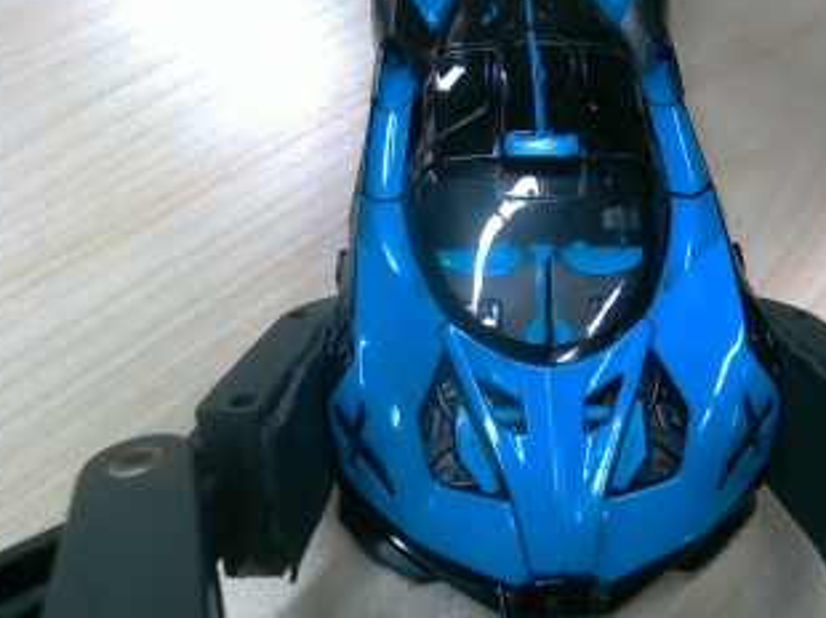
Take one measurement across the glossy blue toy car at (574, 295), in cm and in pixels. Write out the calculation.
True size ≈ 5.6 cm
Opposite edges: (339, 295), (750, 295)
Apparent size = 750 - 339 = 411 px
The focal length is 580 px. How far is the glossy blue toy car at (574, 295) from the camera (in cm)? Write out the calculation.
Distance = focal length × true size / apparent size = 580 × 5.6 / 411 = 7.9 cm
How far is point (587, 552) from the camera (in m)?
0.066
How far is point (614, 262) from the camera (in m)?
0.081
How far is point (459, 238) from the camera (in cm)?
8.2
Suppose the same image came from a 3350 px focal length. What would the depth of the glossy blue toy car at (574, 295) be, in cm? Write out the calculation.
Distance = focal length × true size / apparent size = 3350 × 5.6 / 411 = 45.6 cm
